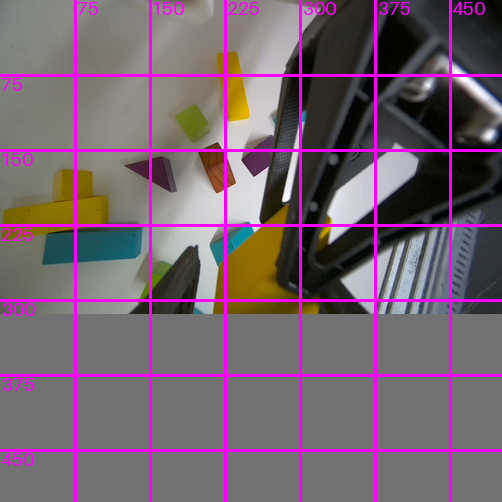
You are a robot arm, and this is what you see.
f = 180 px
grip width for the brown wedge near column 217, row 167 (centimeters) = 2.9
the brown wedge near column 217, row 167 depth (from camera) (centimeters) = 21.1
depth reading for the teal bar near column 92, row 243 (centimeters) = 19.3
